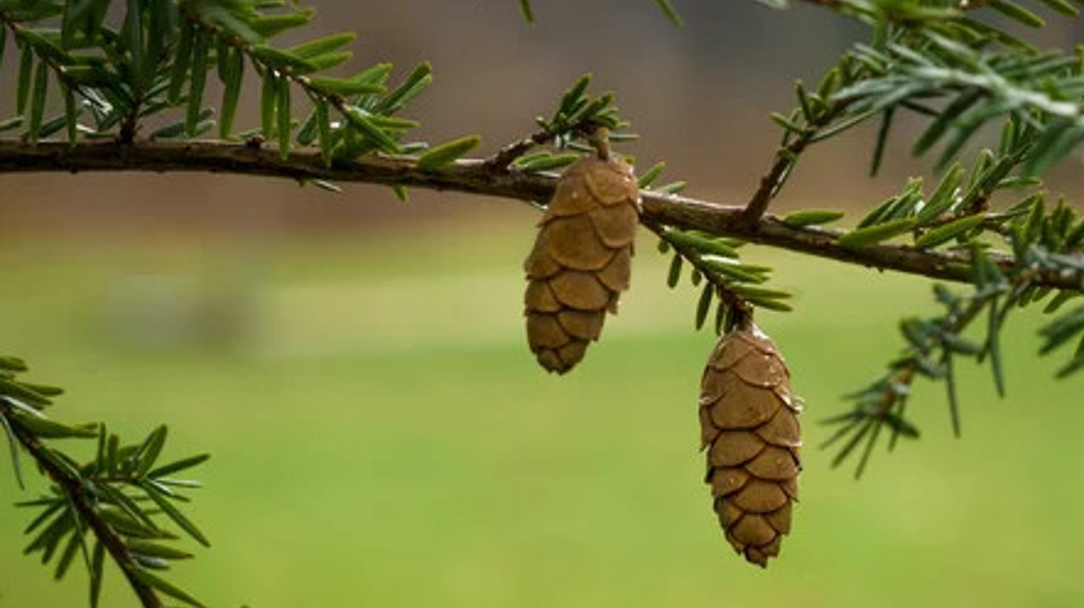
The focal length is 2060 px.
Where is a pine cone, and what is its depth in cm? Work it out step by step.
Pixel: (751, 442)
Edge pixels: (741, 329), (759, 565)
Size in pixels = √((759 - 741)² + (565 - 329)²) = 237 px
Actual size ≈ 2.3 cm
Depth = focal length · actual size / size in pixels = 2060 · 2.3 / 237 = 20.0 cm
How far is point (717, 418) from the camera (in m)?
0.202
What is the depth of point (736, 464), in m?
0.200
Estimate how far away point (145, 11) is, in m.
0.193
